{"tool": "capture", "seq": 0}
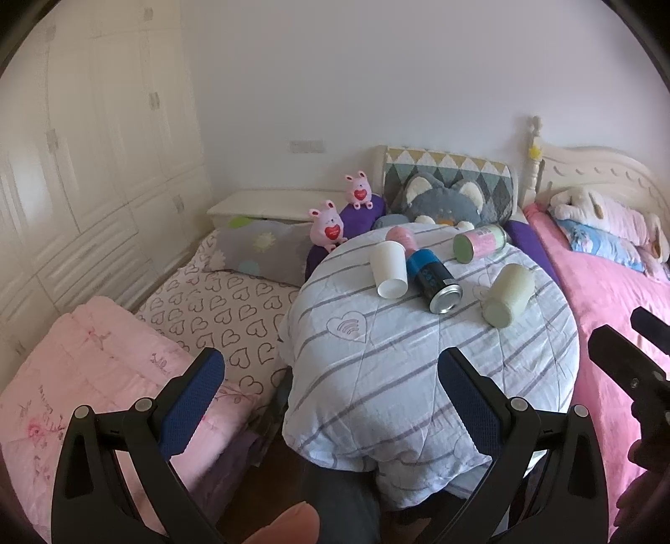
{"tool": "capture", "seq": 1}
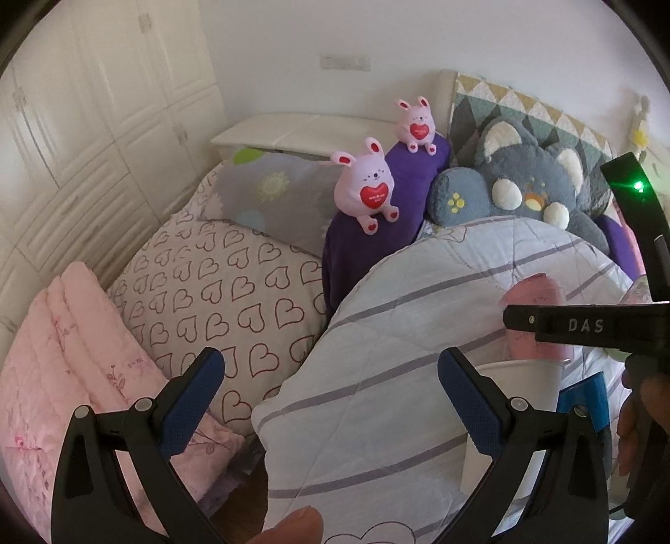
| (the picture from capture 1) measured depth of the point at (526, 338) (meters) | 0.137 |
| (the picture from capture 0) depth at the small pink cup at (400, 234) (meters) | 0.499 |
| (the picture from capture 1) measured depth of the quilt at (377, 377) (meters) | 0.177 |
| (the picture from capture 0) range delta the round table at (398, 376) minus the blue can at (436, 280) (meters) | -0.069 |
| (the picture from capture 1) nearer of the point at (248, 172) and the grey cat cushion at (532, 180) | grey cat cushion at (532, 180) |
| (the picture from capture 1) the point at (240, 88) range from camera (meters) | 1.205 |
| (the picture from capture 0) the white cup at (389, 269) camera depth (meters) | 0.421 |
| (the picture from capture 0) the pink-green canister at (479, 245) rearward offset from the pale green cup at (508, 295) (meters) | 0.135 |
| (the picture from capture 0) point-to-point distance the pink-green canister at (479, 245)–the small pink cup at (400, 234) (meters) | 0.174 |
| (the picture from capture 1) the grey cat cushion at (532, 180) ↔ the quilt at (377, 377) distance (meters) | 0.728 |
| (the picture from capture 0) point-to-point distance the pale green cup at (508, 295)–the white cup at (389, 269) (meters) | 0.206 |
